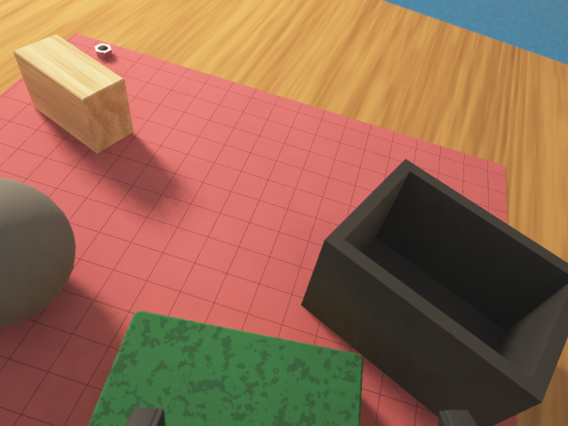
> How far does the camera sit from the block at (x=75, y=91)? (Unit: millimetres) A rough figure will do. Write numbers in words.
Two hundred thirty millimetres.
> how far between the bin at (x=460, y=281) and pixel (x=181, y=53)
(Unit: millimetres) A rough figure will do. Write numbers in words.
Two hundred forty-five millimetres.
> What's the camera depth reading for the nut at (x=103, y=51)? (Unit: millimetres) A rough figure will do. Write numbers in words.
Three hundred seven millimetres.
> How far into the scene is the bin at (x=460, y=281), counting from the camera? (Unit: millimetres) A rough figure will do. Write numbers in words.
Two hundred twenty millimetres.
> Depth to the sponge at (x=227, y=377), please. (Unit: millimetres) A rough figure will do. Write numbers in words.
One hundred sixty-three millimetres.
> Between pixel (x=267, y=166) and pixel (x=181, y=53), how much farther out is the latter? (Unit: millimetres) A rough figure will do. Write numbers in words.
Fifty-seven millimetres.
> Which of the two, pixel (x=522, y=382) or pixel (x=227, y=85), is further from the camera?
Pixel (x=227, y=85).
> Given pixel (x=540, y=81) and pixel (x=335, y=162), return the one farther from the camera.
Pixel (x=540, y=81).
